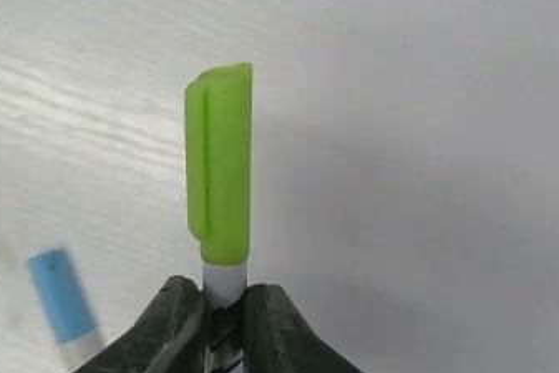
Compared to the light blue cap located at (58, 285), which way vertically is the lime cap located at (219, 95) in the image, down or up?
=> Up.
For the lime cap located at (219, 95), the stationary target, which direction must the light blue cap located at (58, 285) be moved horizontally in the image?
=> Right.
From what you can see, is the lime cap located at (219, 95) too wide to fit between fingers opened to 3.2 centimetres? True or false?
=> False.
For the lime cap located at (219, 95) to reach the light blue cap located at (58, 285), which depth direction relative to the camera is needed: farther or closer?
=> Farther.
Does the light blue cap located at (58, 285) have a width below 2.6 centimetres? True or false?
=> True.
